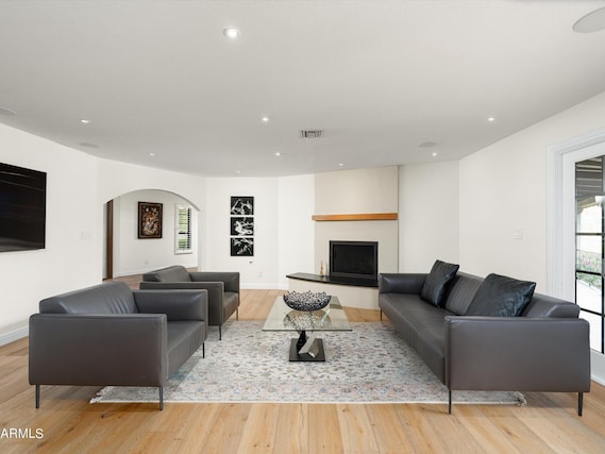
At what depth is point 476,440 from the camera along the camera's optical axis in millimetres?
1949

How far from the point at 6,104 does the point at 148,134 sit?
1206mm

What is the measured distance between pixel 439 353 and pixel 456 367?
0.49 feet

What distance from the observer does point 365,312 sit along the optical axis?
5111 millimetres

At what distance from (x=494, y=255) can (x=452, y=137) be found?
161 centimetres

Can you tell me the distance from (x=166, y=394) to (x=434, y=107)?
325 centimetres

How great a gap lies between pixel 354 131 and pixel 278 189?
3.55 metres

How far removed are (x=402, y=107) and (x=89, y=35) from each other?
2353 mm

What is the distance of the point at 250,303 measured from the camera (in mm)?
5698

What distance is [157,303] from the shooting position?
3.12 metres

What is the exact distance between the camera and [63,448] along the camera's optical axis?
1.90 metres

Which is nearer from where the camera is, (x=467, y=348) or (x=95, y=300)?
(x=467, y=348)

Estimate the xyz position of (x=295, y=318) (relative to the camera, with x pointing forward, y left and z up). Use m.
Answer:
(3.36, 0.07, -0.93)

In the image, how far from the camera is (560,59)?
2090 mm

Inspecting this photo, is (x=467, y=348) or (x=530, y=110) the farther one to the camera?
(x=530, y=110)

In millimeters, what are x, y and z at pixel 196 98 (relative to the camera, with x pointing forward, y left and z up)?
(2756, 881, 1069)

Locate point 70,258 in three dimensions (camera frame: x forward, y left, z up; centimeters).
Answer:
(455, 316, -43)

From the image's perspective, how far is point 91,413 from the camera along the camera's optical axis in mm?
2269

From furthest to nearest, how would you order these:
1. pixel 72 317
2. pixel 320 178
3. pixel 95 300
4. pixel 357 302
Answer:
pixel 320 178 → pixel 357 302 → pixel 95 300 → pixel 72 317

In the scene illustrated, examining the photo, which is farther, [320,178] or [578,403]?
[320,178]

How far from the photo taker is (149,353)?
87.5 inches

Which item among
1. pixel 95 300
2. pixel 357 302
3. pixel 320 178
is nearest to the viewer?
pixel 95 300

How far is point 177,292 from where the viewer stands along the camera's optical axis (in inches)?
124
